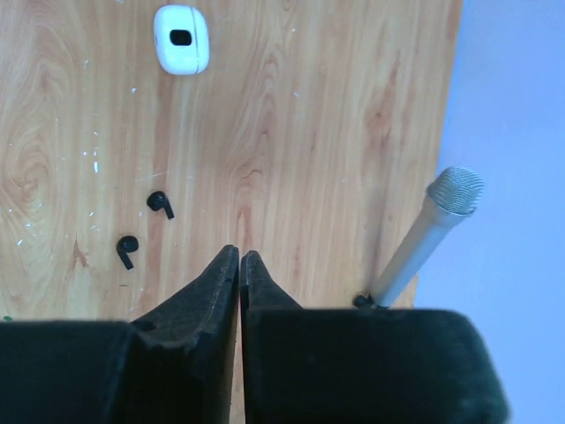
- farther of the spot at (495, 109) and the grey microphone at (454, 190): the spot at (495, 109)
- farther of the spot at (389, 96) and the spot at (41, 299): the spot at (389, 96)
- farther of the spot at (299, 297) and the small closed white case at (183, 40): the spot at (299, 297)
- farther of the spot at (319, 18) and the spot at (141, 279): the spot at (319, 18)
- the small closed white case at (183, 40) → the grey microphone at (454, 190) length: 279 mm
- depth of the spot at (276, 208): 418 mm
